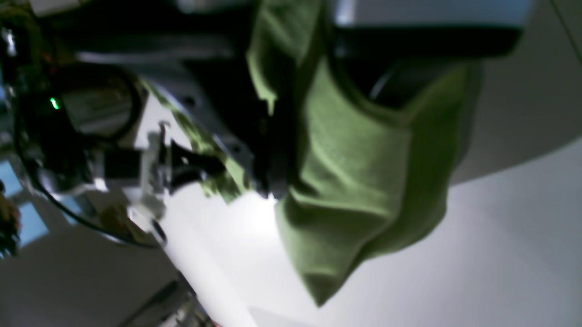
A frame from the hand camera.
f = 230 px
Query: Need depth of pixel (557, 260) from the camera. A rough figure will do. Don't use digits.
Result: Six inches.
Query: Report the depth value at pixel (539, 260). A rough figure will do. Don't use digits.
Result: Six inches.
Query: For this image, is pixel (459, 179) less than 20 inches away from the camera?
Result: Yes.
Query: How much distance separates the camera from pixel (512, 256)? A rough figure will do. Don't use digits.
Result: Seven inches.
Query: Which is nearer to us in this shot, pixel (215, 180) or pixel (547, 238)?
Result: Pixel (547, 238).
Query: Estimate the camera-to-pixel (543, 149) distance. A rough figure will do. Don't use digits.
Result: Five inches.
